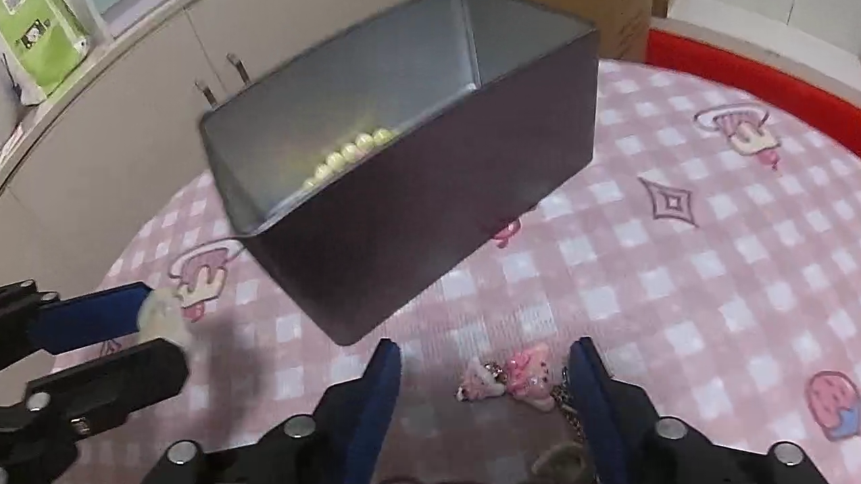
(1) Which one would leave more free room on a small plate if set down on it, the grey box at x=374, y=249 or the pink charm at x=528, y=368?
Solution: The pink charm
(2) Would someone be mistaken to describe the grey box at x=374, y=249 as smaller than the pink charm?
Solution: Yes
